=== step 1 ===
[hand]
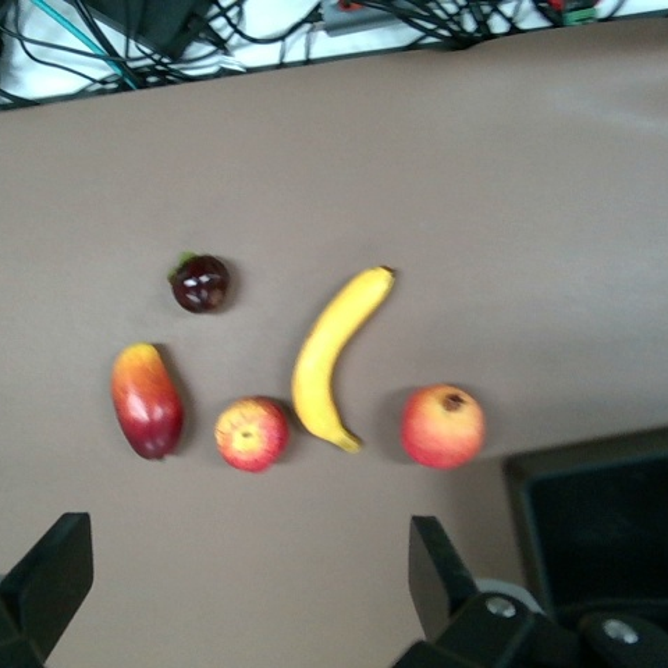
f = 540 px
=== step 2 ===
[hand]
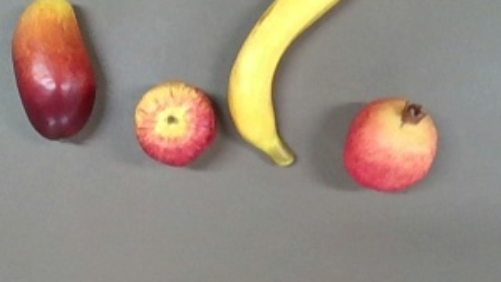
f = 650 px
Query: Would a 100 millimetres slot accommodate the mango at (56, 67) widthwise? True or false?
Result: True
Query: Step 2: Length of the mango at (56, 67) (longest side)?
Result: 117 millimetres or so.
